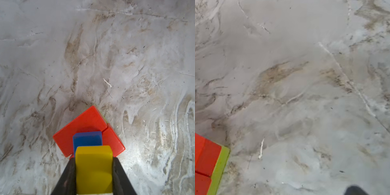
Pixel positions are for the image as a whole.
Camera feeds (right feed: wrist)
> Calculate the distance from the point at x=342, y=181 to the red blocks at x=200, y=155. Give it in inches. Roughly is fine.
About 5in apart.
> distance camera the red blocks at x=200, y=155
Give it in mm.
249mm, roughly.
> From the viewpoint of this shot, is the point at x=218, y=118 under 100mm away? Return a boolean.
false
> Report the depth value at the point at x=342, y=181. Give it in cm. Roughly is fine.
That's 25cm.
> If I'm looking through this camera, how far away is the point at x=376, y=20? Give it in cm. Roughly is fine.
28cm from the camera.
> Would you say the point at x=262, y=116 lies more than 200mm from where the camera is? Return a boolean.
true
